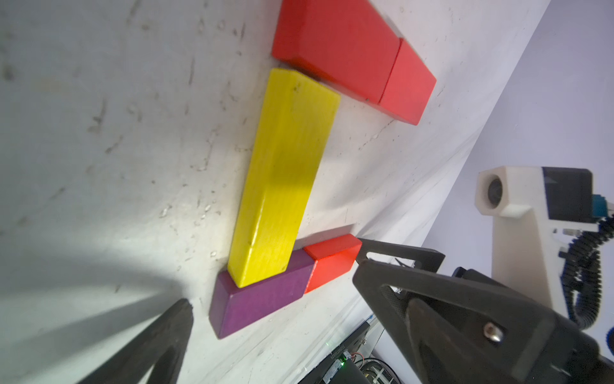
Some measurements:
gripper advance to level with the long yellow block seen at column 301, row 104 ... 2.2 centimetres
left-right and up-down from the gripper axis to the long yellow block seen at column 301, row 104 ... 0.0 centimetres left, 7.8 centimetres up
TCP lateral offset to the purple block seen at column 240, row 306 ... 3.1 centimetres left
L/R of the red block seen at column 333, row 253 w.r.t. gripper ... right
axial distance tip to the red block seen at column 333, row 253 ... 5.5 centimetres
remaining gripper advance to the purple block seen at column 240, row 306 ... 0.9 centimetres
